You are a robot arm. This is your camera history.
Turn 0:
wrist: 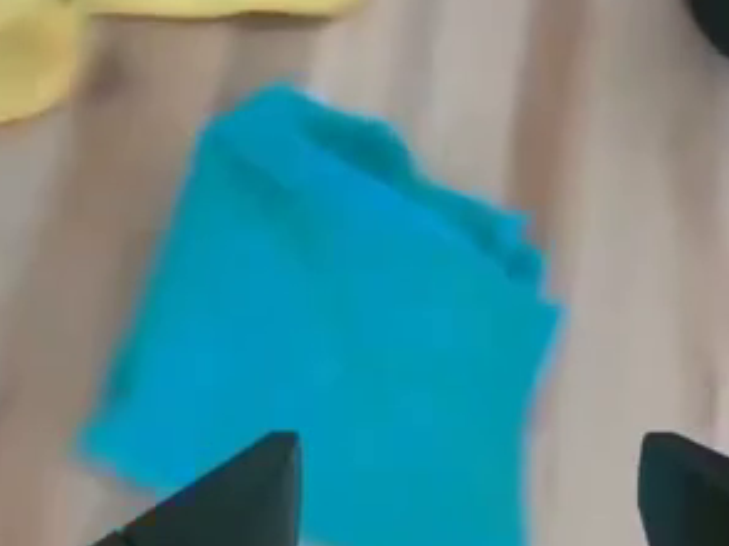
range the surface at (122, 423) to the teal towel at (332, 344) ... 7cm
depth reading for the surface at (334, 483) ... 27cm
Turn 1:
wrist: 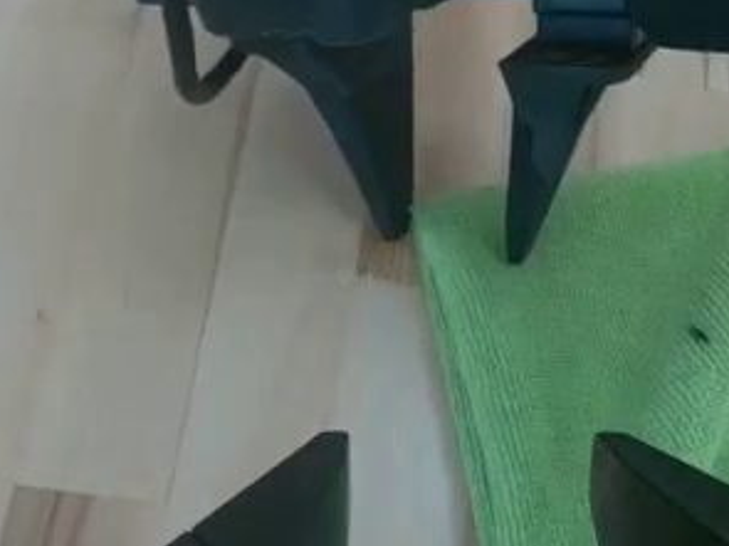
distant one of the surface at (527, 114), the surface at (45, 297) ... the surface at (45, 297)
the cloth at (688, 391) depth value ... 24cm
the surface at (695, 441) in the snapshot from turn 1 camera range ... 23cm
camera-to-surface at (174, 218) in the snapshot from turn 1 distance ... 26cm
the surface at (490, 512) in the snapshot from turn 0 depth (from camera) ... 30cm
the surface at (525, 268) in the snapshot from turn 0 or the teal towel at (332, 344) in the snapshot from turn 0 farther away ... the surface at (525, 268) in the snapshot from turn 0
